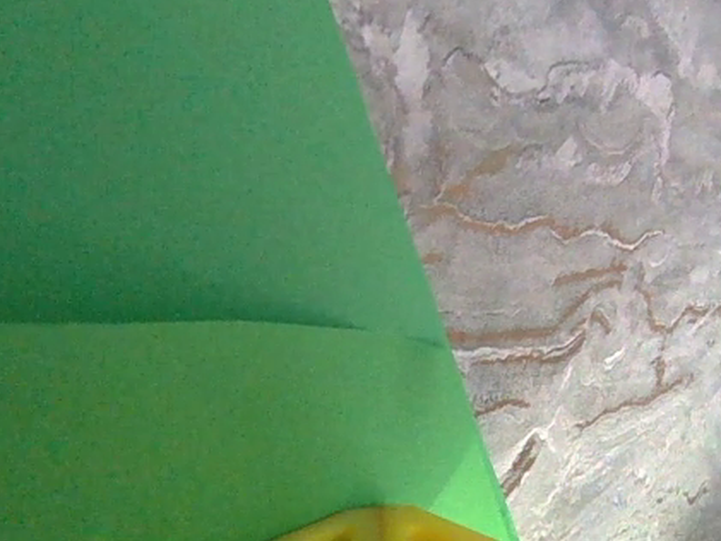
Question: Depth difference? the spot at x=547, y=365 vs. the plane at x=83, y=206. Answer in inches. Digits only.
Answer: 2.2

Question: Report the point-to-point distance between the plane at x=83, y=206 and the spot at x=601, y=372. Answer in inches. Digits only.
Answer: 4.0

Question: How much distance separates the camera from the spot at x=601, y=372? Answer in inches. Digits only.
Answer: 5.0

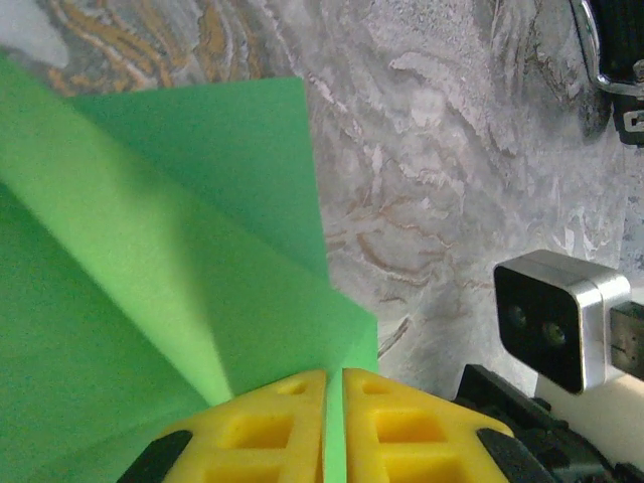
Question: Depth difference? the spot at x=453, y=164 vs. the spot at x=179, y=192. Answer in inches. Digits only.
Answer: 3.7

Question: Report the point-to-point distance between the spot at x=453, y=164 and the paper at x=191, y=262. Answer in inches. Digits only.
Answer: 5.1

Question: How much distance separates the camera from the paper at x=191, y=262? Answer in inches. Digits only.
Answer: 3.3

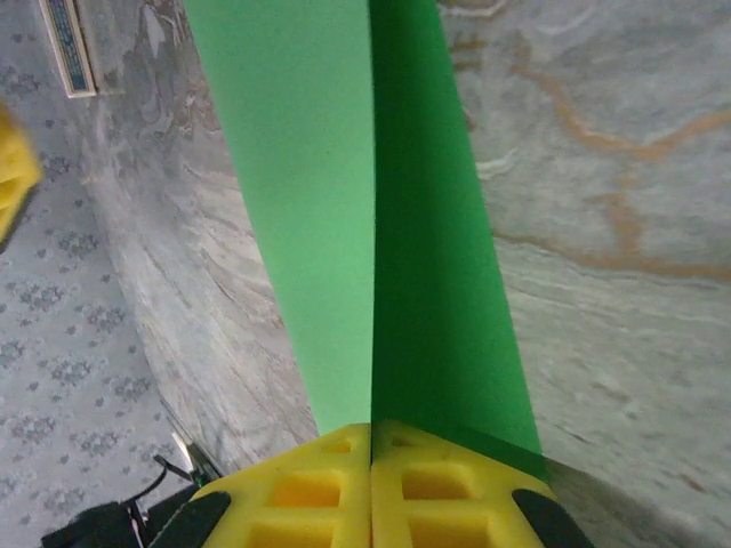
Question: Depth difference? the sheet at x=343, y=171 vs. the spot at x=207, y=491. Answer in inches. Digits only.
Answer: 1.5

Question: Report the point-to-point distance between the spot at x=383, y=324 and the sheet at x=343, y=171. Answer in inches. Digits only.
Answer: 1.4

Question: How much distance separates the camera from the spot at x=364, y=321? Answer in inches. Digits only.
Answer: 4.6

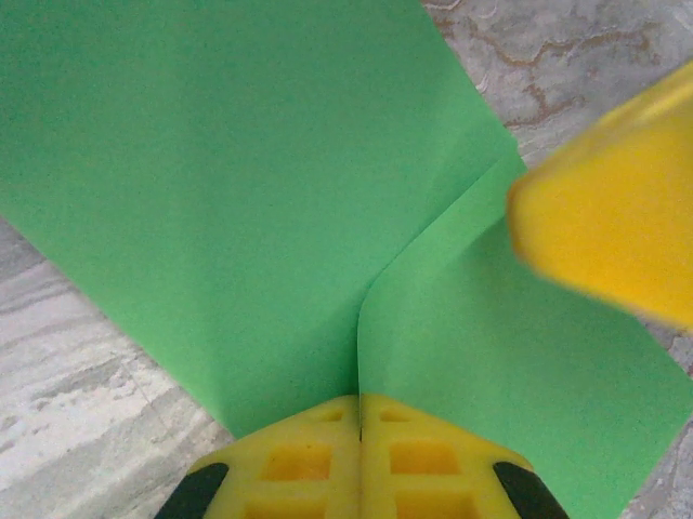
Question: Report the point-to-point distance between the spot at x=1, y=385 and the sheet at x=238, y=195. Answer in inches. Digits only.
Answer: 2.1

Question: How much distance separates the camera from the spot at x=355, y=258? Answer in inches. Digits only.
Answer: 3.8

